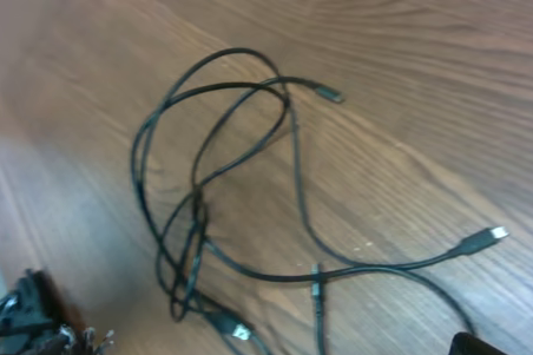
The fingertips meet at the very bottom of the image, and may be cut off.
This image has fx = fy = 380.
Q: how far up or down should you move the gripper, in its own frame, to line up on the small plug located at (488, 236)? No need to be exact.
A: 0.06 m down
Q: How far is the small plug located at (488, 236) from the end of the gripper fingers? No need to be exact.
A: 0.24 m
